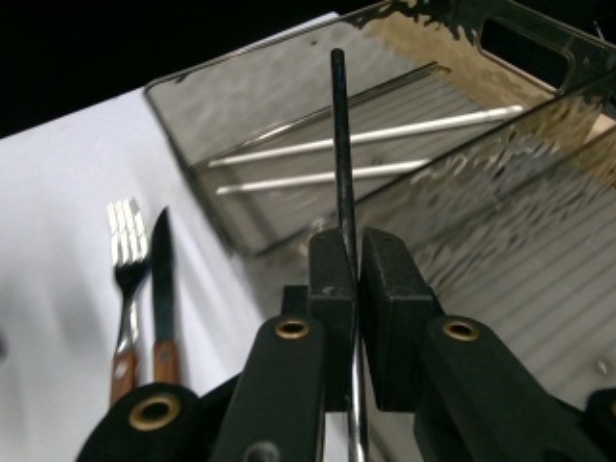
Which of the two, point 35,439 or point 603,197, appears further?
point 603,197

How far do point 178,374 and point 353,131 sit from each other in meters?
0.22

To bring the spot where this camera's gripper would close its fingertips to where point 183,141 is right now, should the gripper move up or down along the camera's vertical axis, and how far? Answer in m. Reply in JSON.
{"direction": "up", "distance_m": 0.071}

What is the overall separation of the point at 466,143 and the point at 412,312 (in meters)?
0.16

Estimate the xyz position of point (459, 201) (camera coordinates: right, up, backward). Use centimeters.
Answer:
(9.0, 1.8, -24.7)

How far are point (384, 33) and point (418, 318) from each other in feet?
1.04

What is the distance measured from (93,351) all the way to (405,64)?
32.5 centimetres

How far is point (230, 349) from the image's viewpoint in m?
0.23

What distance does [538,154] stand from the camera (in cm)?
26.1

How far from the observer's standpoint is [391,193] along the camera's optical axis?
0.657ft

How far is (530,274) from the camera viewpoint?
0.24m

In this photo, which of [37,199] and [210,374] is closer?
[210,374]

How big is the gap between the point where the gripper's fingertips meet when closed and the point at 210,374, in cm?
14.7

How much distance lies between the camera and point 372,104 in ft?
1.17

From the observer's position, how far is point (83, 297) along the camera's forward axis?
0.26 meters

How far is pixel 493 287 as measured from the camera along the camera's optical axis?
9.53 inches

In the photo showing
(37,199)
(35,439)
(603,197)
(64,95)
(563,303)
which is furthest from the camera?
(64,95)

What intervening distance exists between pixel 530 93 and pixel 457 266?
0.573 feet

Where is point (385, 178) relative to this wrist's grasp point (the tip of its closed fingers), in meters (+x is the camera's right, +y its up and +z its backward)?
(0.047, 0.045, -0.189)

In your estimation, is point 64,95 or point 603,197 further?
point 64,95

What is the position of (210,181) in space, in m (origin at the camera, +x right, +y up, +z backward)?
(-0.072, 0.036, -0.309)

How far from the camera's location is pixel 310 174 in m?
0.31

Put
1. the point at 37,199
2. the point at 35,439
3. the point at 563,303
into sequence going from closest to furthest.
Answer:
1. the point at 35,439
2. the point at 563,303
3. the point at 37,199

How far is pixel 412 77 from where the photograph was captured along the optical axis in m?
0.37

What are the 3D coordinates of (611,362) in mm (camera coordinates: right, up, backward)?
(155, -67, -211)

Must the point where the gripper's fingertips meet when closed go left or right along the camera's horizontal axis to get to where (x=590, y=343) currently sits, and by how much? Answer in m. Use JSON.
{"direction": "right", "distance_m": 0.139}

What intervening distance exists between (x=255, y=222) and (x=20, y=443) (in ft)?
0.57
